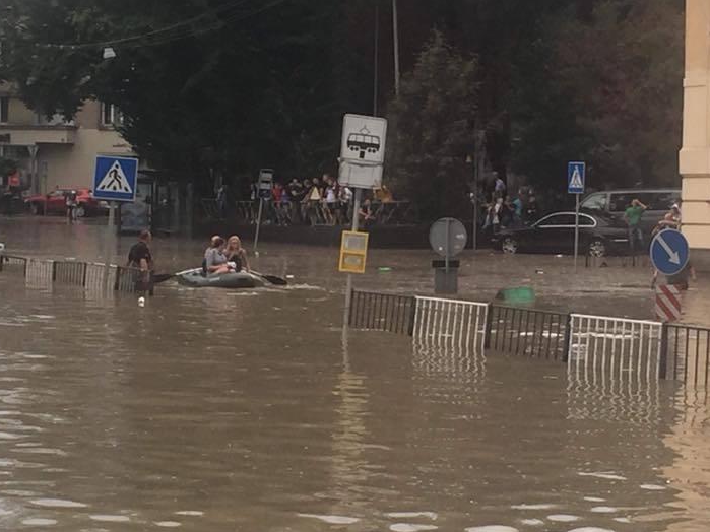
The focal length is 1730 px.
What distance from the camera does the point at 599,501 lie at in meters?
10.6

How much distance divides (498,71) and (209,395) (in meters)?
52.5

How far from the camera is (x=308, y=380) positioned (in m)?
17.2

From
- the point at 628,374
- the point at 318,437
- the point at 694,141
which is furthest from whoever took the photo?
the point at 694,141

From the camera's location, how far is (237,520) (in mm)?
9698

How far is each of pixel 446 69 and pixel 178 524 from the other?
45.9m

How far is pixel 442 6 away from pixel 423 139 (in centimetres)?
1353

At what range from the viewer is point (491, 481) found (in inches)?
443

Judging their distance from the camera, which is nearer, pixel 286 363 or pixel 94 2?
pixel 286 363

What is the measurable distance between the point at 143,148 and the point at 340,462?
5327 cm

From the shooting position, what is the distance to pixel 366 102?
71579 millimetres

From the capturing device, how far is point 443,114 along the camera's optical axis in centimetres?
5449

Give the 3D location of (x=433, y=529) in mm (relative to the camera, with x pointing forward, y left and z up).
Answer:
(9525, -431, -1452)

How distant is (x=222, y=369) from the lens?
59.3ft

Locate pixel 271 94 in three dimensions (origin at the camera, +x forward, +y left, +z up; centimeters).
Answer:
(6031, 290, 596)

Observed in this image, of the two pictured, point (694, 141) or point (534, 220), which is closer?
point (694, 141)

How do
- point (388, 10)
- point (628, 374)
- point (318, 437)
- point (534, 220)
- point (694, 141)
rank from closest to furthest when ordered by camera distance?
1. point (318, 437)
2. point (628, 374)
3. point (694, 141)
4. point (534, 220)
5. point (388, 10)

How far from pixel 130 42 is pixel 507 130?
1562cm

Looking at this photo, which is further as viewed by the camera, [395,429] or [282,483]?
[395,429]

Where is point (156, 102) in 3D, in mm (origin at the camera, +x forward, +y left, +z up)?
(62032, 7106, 5885)

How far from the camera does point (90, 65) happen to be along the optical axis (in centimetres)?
6108

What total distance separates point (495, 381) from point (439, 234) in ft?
32.4

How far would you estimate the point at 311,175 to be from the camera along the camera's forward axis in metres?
63.4
